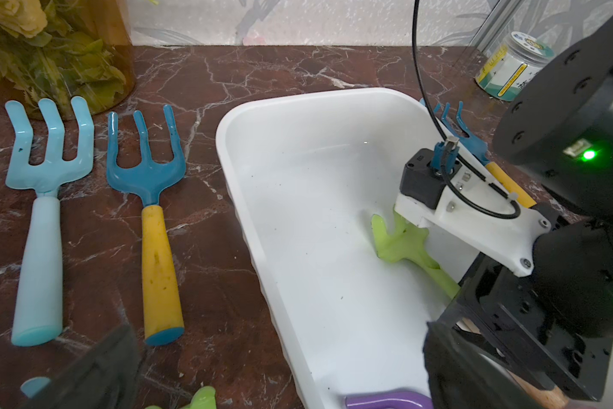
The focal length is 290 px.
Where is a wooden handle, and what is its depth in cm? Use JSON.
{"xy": [159, 286], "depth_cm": 20.7}
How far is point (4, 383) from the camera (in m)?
0.177
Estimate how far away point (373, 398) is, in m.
0.208
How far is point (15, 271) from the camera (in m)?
0.213
